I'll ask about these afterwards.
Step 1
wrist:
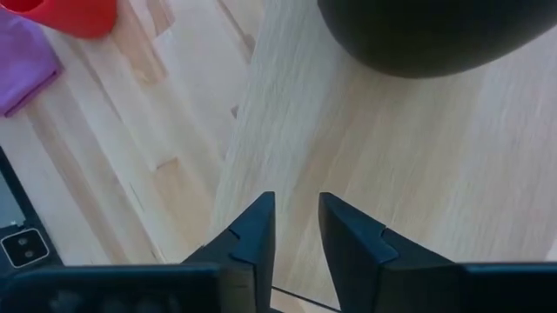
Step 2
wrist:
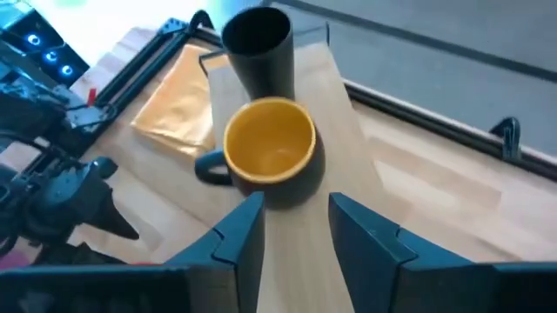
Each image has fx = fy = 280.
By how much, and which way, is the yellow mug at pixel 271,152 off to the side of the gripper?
left by 2 cm

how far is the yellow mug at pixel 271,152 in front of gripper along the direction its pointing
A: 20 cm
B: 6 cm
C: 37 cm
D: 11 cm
A

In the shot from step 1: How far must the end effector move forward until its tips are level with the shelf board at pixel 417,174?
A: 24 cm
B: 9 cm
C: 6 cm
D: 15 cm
C

